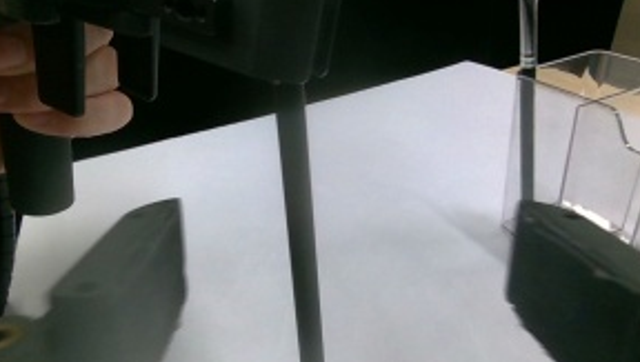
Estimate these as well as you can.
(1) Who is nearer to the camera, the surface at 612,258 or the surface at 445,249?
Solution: surface at 612,258
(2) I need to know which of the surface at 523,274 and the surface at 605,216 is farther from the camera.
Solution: surface at 605,216
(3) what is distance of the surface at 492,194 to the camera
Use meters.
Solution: 0.342
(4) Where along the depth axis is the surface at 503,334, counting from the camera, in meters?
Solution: 0.237
